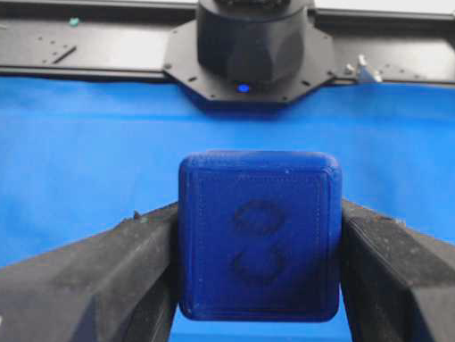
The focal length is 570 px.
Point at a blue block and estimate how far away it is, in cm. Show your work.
Position in the image: (260, 212)
Endpoints: (260, 152), (260, 320)
Span in the image = 320 - 152 = 168 px
Physical span ~ 4.0 cm
Depth = focal length * physical span / span in the image = 570 * 4.0 / 168 = 13.6 cm
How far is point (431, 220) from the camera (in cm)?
53.2
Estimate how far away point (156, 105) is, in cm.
63.3
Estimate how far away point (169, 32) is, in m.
0.77
